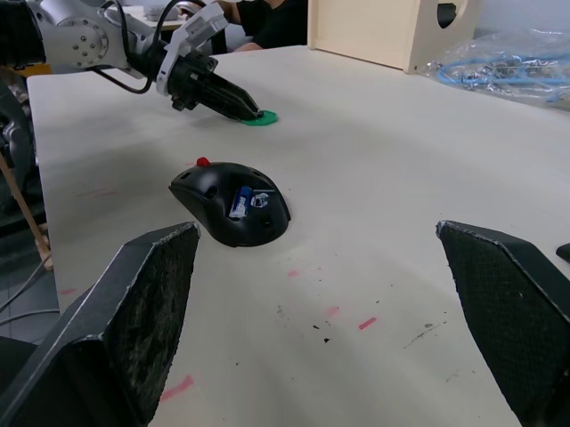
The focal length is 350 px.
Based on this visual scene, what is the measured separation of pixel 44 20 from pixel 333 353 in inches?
15.11

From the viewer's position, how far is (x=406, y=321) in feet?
0.583

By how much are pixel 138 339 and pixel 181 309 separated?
0.022m

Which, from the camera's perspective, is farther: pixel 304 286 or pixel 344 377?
pixel 304 286

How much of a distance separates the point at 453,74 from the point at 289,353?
0.557 metres

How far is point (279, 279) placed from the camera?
206 mm

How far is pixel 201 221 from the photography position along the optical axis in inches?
9.83

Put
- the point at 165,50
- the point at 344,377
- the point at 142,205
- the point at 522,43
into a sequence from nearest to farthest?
1. the point at 344,377
2. the point at 142,205
3. the point at 165,50
4. the point at 522,43

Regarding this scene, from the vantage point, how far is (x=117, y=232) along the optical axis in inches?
9.82

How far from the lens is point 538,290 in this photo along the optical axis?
0.063 m

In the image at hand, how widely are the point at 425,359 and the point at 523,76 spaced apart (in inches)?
19.95

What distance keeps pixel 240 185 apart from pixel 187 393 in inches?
5.66

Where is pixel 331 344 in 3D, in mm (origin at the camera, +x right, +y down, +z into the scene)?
(23, 65, 167)

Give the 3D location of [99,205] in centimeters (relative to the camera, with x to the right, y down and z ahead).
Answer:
(-14.9, -0.4, 27.9)

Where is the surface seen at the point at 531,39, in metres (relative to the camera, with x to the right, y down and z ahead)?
(0.395, -0.273, 0.545)

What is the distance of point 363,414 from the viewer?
139 mm

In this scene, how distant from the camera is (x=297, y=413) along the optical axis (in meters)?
0.140

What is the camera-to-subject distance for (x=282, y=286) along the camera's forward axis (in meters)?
0.201

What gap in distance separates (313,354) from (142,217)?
17.1 centimetres

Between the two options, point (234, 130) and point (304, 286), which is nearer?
point (304, 286)

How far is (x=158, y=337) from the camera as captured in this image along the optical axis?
0.237 ft

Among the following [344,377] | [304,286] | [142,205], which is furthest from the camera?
[142,205]

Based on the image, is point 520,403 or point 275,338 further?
point 275,338
